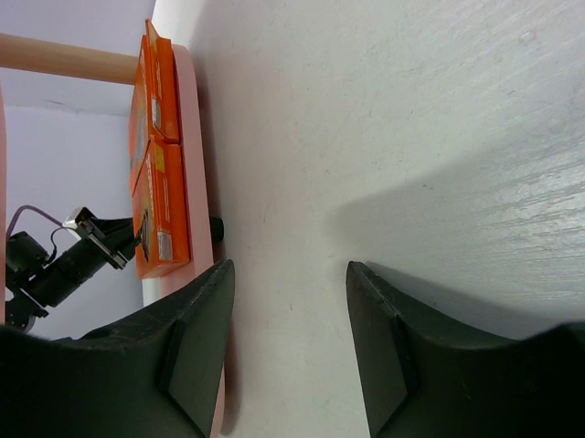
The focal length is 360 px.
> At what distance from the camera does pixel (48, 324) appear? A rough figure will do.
31 in
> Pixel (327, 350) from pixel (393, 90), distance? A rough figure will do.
5 in
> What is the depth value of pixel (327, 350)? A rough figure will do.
7 in
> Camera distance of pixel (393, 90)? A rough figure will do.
5 in
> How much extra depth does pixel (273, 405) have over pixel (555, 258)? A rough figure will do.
6 in
